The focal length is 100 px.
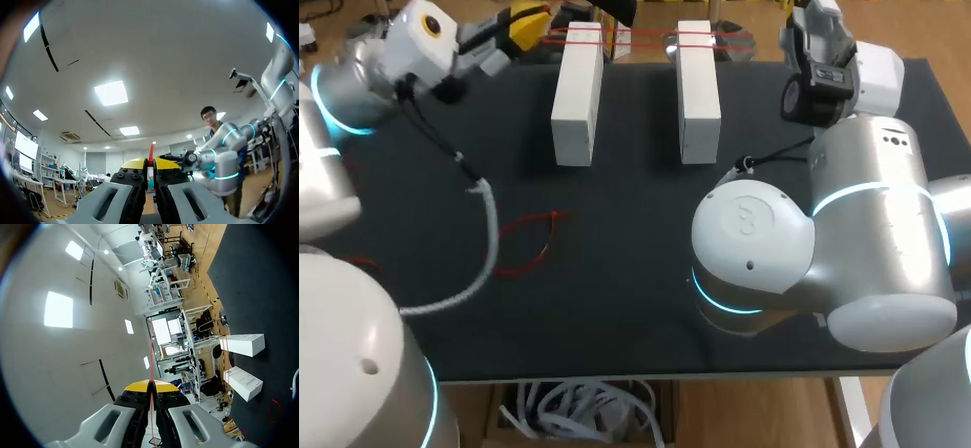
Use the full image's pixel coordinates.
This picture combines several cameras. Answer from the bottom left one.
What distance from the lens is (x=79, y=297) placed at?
152.3cm

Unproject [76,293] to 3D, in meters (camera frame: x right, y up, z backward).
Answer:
(-1.545, 0.919, -1.413)

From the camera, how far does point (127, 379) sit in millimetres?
2717

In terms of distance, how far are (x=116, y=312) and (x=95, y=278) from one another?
136.4 centimetres

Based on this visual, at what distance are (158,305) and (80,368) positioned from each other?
161.63 inches

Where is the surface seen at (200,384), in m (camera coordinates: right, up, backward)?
(1.110, -1.053, -1.872)

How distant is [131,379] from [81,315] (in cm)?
237.9

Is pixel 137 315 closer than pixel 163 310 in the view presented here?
Yes

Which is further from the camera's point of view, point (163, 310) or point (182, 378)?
point (163, 310)

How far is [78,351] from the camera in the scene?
133.6 centimetres

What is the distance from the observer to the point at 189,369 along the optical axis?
3840 mm

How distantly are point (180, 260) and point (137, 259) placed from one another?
4527 millimetres

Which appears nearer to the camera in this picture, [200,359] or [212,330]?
[212,330]

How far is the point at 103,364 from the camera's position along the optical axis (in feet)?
6.253

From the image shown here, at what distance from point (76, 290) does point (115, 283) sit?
2.370m

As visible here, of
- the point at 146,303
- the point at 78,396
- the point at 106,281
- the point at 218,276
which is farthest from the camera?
the point at 146,303

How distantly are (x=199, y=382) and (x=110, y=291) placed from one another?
3748 millimetres

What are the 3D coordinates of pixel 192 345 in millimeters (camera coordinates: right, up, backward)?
(825, -161, -1899)

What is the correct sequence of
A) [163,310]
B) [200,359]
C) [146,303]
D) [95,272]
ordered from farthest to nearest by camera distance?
1. [163,310]
2. [146,303]
3. [200,359]
4. [95,272]

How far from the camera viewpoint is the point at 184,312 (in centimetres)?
190.0

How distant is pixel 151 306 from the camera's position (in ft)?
14.680

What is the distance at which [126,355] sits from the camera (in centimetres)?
317.3

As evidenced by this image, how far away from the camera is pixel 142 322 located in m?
6.085
